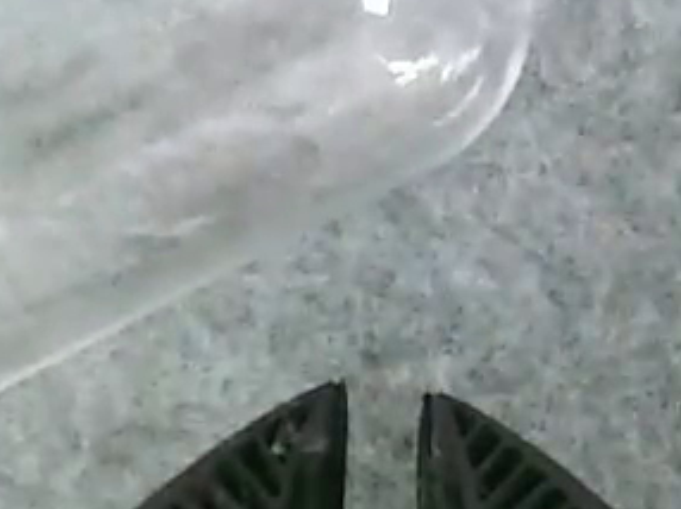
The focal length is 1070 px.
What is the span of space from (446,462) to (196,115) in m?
0.054

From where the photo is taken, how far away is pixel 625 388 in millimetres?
139

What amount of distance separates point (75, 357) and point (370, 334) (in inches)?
1.41

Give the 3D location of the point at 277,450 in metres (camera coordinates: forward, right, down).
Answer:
(0.117, -0.007, 0.021)

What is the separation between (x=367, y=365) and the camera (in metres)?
0.137

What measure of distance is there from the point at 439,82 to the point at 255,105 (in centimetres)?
2.4

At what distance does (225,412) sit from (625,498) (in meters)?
0.053

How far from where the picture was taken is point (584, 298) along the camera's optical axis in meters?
0.139

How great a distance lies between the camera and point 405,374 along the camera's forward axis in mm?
137

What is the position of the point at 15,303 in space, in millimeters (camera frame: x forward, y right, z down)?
(135, -39, 6)

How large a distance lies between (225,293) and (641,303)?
0.179 feet

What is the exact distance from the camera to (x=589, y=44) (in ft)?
0.465

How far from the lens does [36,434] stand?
0.134m

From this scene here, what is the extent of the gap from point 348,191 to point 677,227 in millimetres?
45

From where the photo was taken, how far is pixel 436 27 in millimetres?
140

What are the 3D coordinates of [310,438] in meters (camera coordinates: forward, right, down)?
(0.117, -0.003, 0.020)

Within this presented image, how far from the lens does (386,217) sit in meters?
0.138

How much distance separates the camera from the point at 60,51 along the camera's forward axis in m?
0.136
